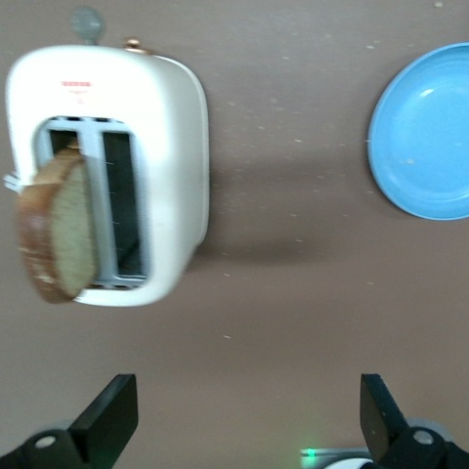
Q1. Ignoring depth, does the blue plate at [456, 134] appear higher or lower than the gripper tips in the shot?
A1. In the shot, the blue plate at [456, 134] appears higher than the gripper tips.

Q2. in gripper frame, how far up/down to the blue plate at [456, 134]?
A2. Shift 16.1 cm up.

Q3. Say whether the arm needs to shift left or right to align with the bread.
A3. Left, no doubt.

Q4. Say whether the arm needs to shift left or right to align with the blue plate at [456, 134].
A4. Right, no doubt.

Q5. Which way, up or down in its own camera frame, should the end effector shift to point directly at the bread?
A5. Up, in the camera frame.

